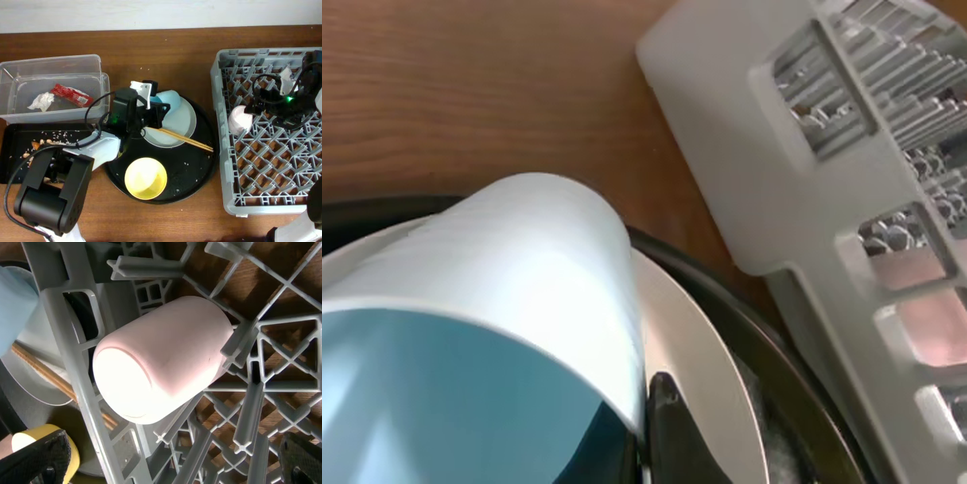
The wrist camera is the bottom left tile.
[request] By how much does the camera's distance to pixel (217, 441) exceed its distance to pixel (58, 322) in cm? Number only.
[reply] 7.8
[request] what is distance of the pink cup at (159, 357) to the camera
Report lengths in cm. Number only.
[reply] 11.4
[request] Please identify which of pixel (149, 336) and pixel (111, 434) is nearest the camera.
[reply] pixel (149, 336)
[request] i need the depth for pixel (151, 340)
Report lengths in cm. Number only.
[reply] 11.7
[request] Depth of pixel (301, 359) from the viewer in cm? Number only.
[reply] 16.4
[request] how far away is pixel (201, 274) from the camera in this shot
Report lengths in cm. Number only.
[reply] 18.4
